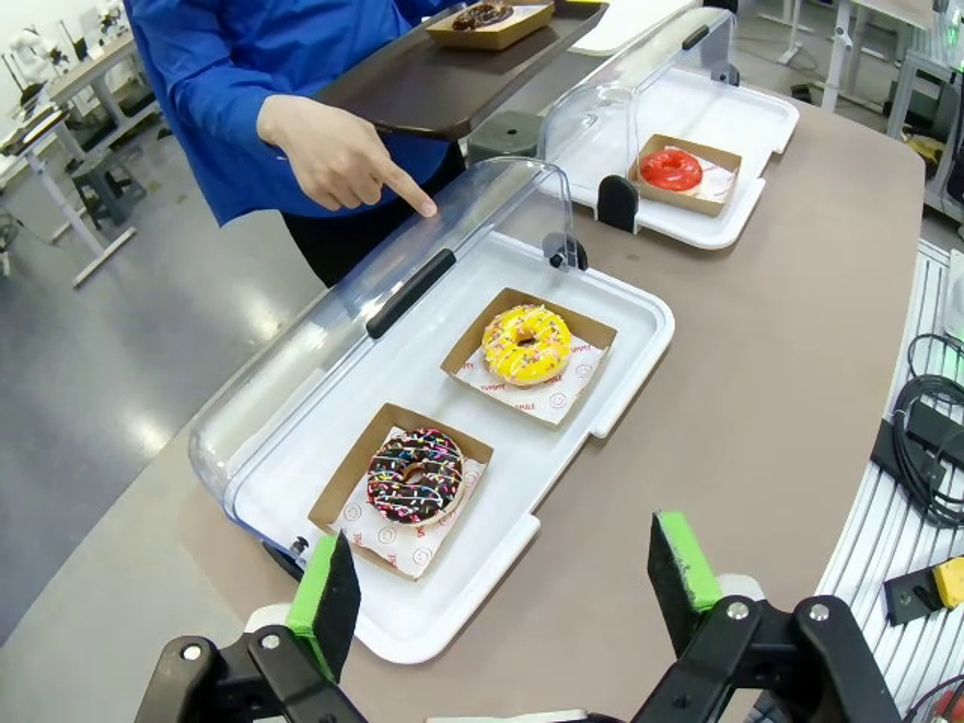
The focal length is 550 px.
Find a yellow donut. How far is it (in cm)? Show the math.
Pixel: (527, 342)
Endpoints: (487, 363), (566, 327)
Size in pixels = √((566 − 487)² + (363 − 327)²) = 87 px
True size ≈ 9.1 cm
Depth = focal length × true size / size in pixels = 550 × 9.1 / 87 = 57.5 cm
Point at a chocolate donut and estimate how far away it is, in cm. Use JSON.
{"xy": [416, 467], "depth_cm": 49.9}
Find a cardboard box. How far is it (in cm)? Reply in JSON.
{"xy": [725, 158], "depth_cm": 70.3}
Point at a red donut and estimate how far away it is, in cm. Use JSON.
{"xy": [668, 169], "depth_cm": 68.5}
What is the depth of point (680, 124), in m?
0.801
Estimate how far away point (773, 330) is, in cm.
56.0
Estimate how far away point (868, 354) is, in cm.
51.9
